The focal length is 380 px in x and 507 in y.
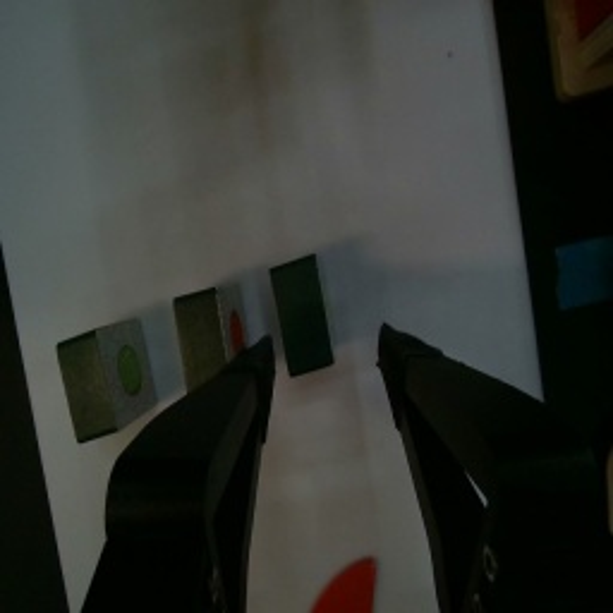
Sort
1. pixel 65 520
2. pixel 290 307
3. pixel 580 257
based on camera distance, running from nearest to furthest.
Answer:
pixel 290 307, pixel 580 257, pixel 65 520

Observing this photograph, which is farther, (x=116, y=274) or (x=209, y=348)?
(x=116, y=274)

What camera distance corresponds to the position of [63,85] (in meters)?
0.200

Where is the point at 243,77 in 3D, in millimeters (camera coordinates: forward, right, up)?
(193, -34, 89)

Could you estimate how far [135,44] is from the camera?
196mm

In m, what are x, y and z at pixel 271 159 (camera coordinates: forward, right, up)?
(0.193, -0.019, 0.057)

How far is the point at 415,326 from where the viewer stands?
0.629 feet

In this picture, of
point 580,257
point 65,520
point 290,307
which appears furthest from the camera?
point 65,520

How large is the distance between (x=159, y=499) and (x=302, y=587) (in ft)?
0.526

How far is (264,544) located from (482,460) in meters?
0.158

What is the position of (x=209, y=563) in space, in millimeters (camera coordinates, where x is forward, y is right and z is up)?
(73, -20, -38)

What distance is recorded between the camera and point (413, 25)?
18.5cm

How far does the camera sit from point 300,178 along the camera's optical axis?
0.632 feet

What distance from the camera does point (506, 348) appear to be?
189mm

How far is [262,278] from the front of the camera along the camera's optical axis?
0.644 ft

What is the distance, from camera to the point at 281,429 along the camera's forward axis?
0.199 m

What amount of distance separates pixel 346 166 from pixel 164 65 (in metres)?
0.104

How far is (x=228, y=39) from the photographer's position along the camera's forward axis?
192 mm

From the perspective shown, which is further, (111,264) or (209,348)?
(111,264)

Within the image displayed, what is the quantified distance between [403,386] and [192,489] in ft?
0.239

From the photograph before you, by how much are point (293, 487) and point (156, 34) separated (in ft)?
0.635

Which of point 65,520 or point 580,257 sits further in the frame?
point 65,520

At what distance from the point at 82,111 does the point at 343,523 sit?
217 mm
